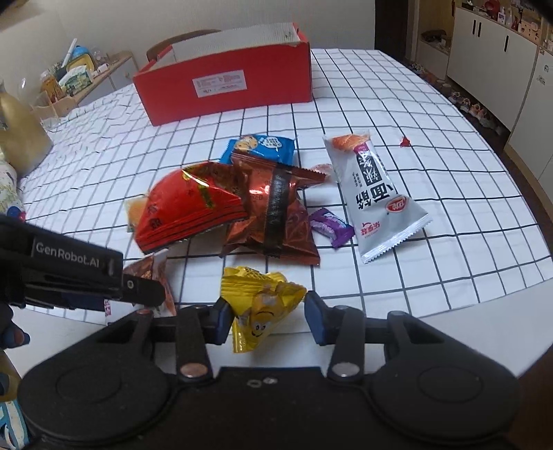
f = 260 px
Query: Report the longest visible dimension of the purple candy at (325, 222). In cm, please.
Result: 4.0 centimeters
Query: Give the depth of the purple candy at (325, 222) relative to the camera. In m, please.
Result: 0.222 meters
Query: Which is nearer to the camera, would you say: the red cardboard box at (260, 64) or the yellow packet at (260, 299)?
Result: the yellow packet
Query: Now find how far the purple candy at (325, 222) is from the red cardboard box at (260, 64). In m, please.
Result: 0.252 meters
